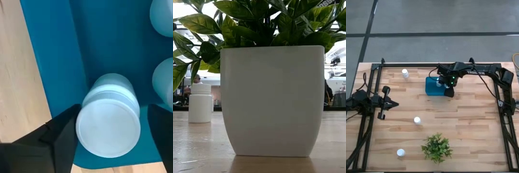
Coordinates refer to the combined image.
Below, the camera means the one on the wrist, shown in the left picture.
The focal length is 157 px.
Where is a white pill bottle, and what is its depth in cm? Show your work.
Position in the image: (108, 126)
Opposite edges: (78, 115), (139, 115)
Size in the image = 139 - 78 = 61 px
Real size ~ 3.3 cm
Depth = focal length * real size / size in the image = 157 * 3.3 / 61 = 8.5 cm
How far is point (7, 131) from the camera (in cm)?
17.7
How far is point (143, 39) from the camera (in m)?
0.140
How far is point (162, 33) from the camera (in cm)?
13.3
